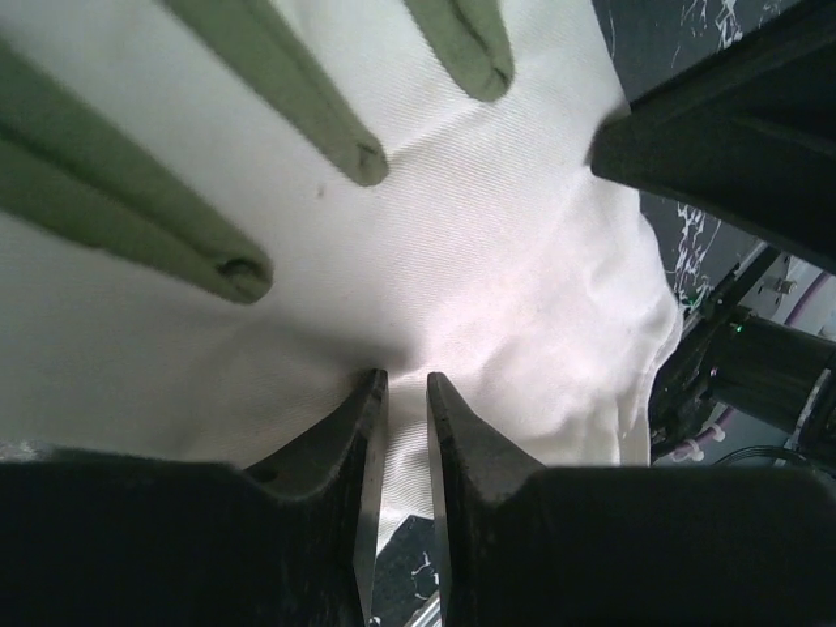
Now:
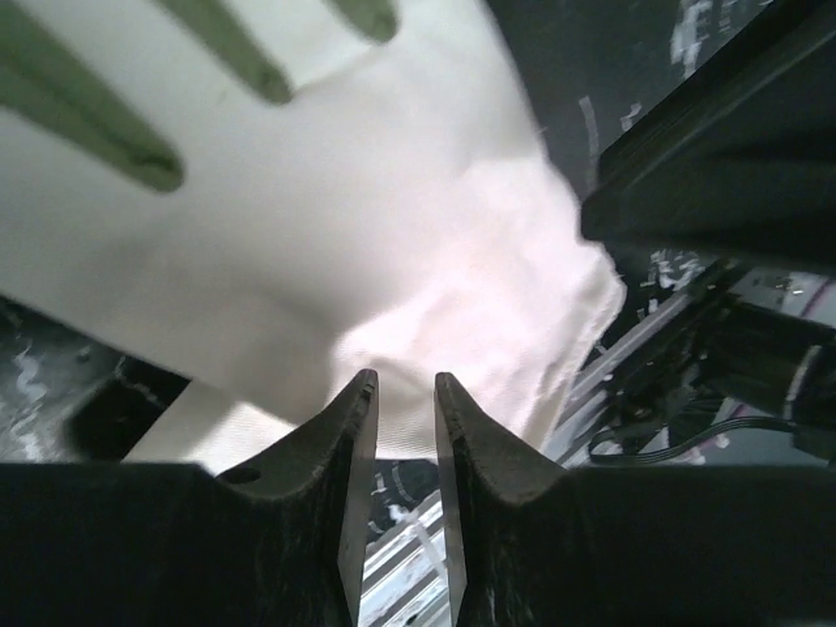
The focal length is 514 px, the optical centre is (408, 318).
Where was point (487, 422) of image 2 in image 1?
on the gripper
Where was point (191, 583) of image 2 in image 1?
on the gripper
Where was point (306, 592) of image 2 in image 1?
on the gripper
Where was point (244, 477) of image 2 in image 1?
on the gripper
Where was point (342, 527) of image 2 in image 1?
on the gripper
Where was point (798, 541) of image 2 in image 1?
on the gripper
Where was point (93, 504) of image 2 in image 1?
on the gripper
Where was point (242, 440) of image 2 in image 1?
hidden
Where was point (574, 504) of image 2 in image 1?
on the gripper
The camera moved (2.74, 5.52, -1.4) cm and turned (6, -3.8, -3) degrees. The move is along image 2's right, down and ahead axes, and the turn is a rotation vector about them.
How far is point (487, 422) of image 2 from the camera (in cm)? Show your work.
In image 1: it moves with the camera, so can't triangulate
Depth ≈ 10.2 cm
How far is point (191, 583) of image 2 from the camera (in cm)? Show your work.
In image 1: it moves with the camera, so can't triangulate
Depth ≈ 3.2 cm
